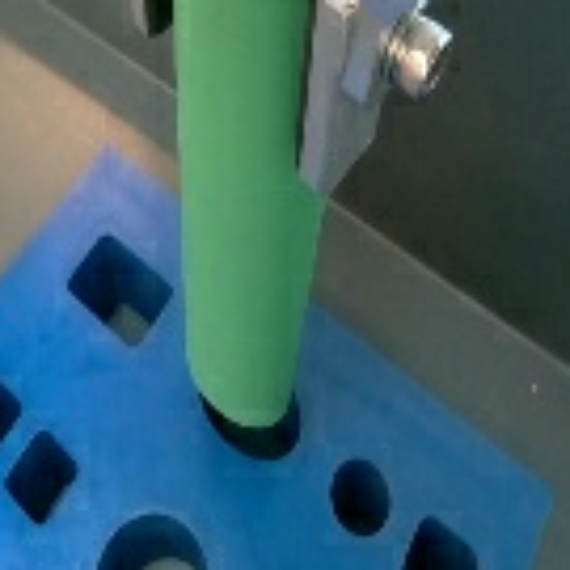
1. Estimate the real-world distance between point (314, 551) and point (120, 44). In inches, please.
Approx. 10.8 inches
2. Find which of point (369, 449) and point (95, 52) lies farther from the camera.
Point (95, 52)
3. Can you tell if point (120, 44) is closer to the camera than point (272, 204)? (yes/no)
No
4. What is the distance between the camera and point (314, 551)? In inches, please.
Approx. 10.0 inches
5. Camera distance of point (145, 272)? In inches, please.
Approx. 12.0 inches
6. 20 inches: is point (432, 441) farther than that from the camera? (yes/no)
No
